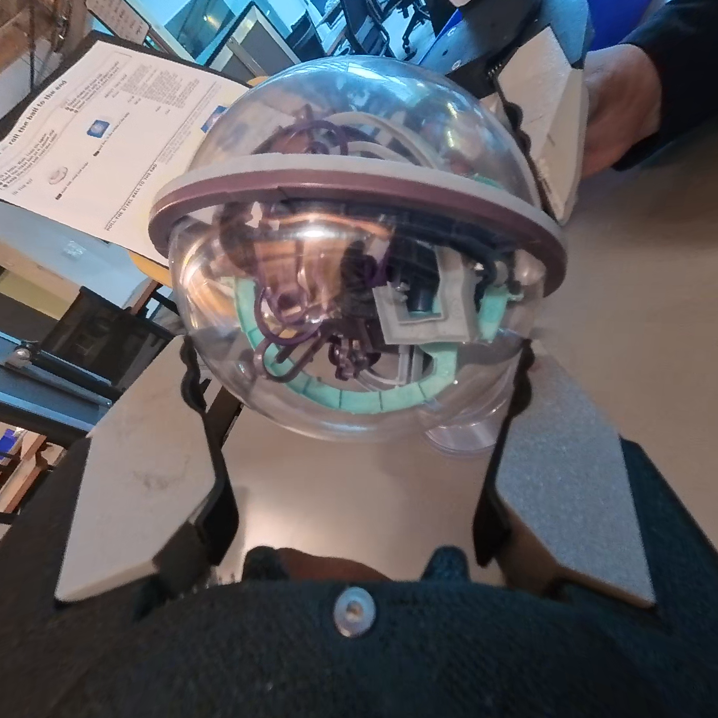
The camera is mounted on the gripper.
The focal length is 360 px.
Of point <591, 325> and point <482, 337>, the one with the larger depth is point <591, 325>.
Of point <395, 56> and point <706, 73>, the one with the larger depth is point <395, 56>.
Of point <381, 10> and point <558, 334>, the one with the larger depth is point <381, 10>.
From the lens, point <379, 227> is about 85 millimetres away.
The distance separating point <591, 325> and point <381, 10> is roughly 5538 millimetres.
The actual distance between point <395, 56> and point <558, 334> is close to 4970 millimetres.
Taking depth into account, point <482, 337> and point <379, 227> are 42 millimetres apart.
